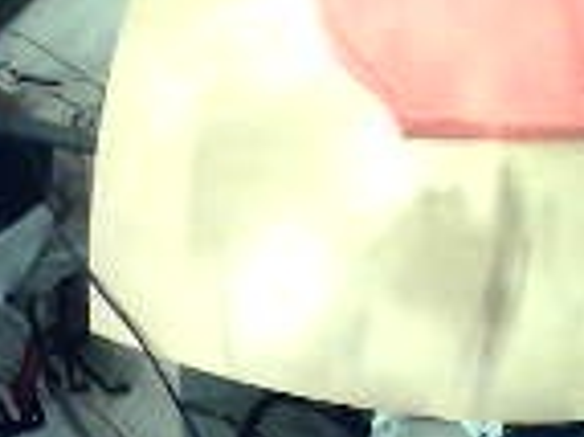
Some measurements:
- From where the camera is, is the table near (373, 234) the more distant one compared to the surface at (238, 214)?
- Nope
- Need the closer of the surface at (116, 202) and the surface at (492, 328) to the camera.
- The surface at (492, 328)
- What's farther from the viewpoint: the surface at (377, 275) or the surface at (83, 108)?
- The surface at (83, 108)
- What's the camera depth reading for the surface at (492, 14)?
- About 221 millimetres
- How far from the camera would you say the surface at (67, 377) is?
- About 1195 millimetres
